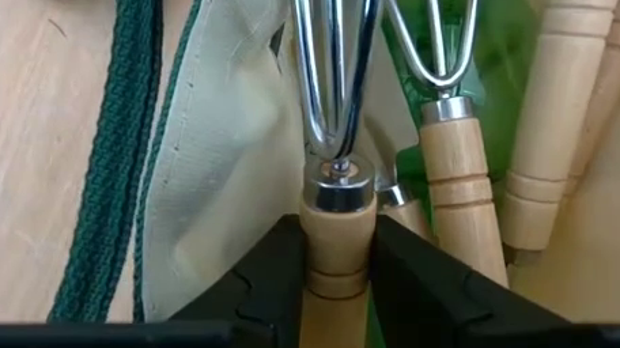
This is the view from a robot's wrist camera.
Q: At what distance from the camera does the little rake at x=337, y=114 appear?
A: 9.0 centimeters
Q: What's the spatial distance between the spot at x=430, y=170 and the spot at x=428, y=268?
A: 5.0 centimeters
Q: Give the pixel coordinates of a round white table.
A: not visible
